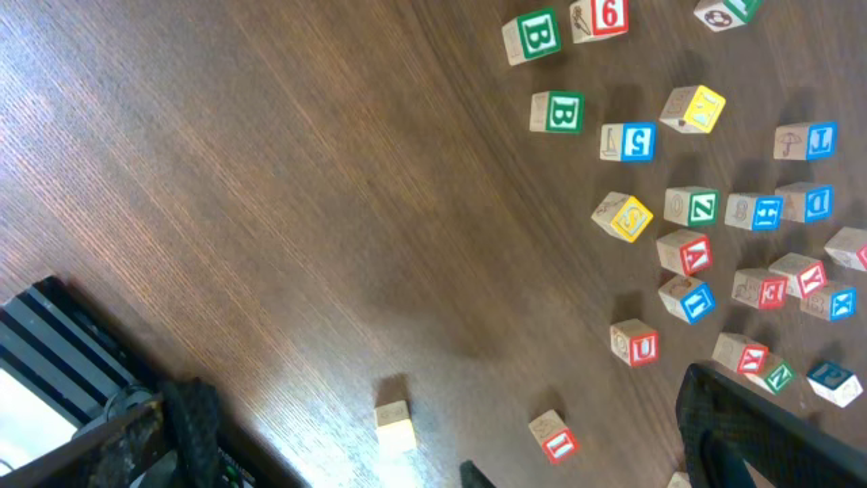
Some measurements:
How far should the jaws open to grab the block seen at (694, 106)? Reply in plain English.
Measured across, the block seen at (694, 106) comes to 42 mm.
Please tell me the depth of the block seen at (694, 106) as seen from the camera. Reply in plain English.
From the lens, the block seen at (694, 106) is about 359 mm away.
